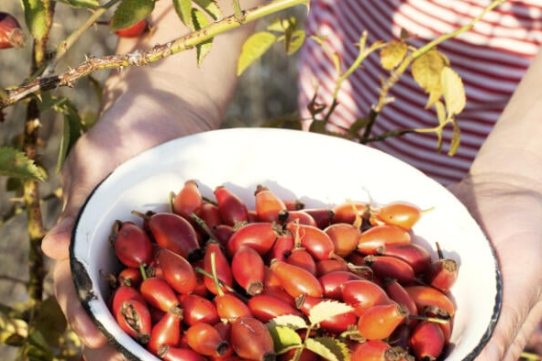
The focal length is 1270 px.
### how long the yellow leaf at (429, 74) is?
1.1 in

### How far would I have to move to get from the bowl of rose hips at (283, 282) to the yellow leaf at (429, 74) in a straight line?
5.0 in

